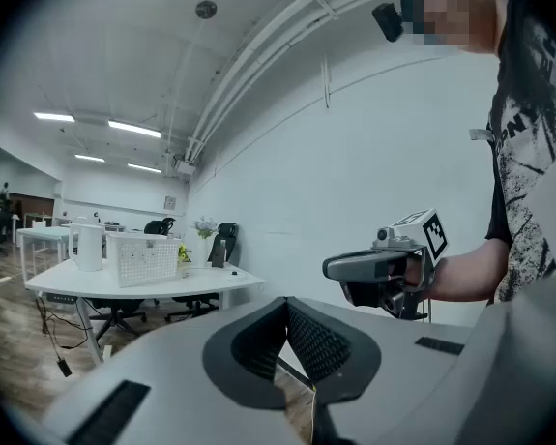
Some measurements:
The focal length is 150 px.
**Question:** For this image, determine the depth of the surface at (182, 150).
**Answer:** 3956 millimeters

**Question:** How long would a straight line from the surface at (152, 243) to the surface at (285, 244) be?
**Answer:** 839 millimeters

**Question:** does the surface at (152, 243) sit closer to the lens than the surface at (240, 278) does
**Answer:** yes

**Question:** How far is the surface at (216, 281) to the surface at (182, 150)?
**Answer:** 4927 millimeters

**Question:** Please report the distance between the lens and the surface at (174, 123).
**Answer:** 2974 millimeters

